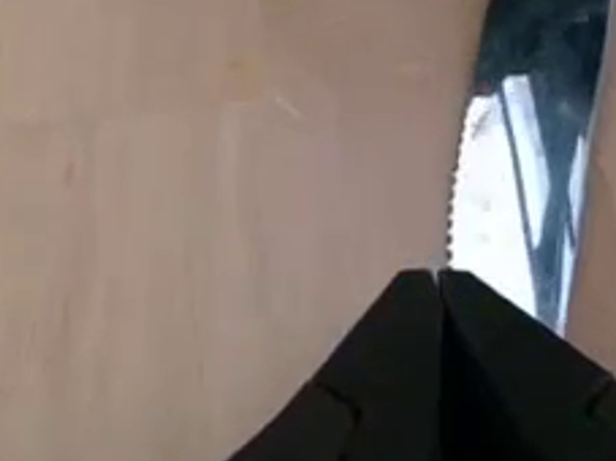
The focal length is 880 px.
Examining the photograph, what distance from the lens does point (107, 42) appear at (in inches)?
5.07

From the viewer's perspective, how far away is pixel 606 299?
0.106 metres

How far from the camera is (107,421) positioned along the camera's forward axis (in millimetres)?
105

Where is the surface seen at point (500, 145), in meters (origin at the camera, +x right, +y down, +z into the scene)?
(0.026, -0.011, 0.115)

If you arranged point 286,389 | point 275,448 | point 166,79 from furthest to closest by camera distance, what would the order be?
point 166,79, point 286,389, point 275,448

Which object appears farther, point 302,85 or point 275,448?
point 302,85

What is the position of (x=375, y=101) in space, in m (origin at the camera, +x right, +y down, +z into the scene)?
(0.009, -0.018, 0.120)

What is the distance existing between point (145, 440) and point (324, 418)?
0.132 feet

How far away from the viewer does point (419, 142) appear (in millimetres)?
117

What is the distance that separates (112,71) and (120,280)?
0.032 metres

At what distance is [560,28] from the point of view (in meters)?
0.121

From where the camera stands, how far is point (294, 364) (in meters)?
0.106

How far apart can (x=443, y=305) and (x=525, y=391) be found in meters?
0.022

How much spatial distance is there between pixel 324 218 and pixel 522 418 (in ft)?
0.164

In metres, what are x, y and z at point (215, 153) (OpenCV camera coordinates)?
(-0.012, -0.011, 0.119)

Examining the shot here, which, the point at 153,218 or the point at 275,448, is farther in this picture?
the point at 153,218

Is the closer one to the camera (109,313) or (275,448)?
(275,448)

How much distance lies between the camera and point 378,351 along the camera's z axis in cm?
8.3

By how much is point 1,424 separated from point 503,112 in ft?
0.242

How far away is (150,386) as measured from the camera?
0.106 m

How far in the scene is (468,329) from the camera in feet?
0.283

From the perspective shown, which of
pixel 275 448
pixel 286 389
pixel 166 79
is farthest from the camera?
pixel 166 79
